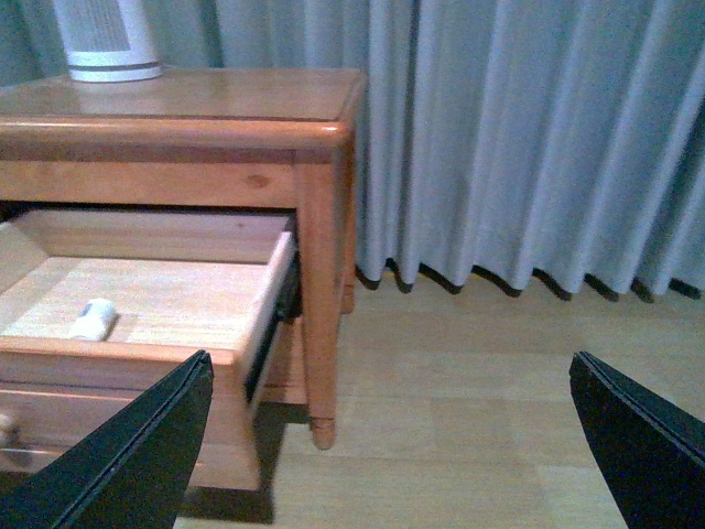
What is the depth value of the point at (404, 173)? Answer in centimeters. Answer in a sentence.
Seen from the camera, the point at (404, 173) lies at a depth of 93.9 cm.
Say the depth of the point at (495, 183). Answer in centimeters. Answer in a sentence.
The distance from the camera to the point at (495, 183) is 94.0 cm.
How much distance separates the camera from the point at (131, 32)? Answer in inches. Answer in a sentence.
The point at (131, 32) appears at a camera distance of 24.2 in.
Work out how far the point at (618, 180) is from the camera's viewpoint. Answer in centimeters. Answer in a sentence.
The range from the camera to the point at (618, 180) is 90.7 cm.
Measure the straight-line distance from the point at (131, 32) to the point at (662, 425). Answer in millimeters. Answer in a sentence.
The point at (662, 425) lies at a distance from the point at (131, 32) of about 745 mm.
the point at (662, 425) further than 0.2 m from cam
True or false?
False
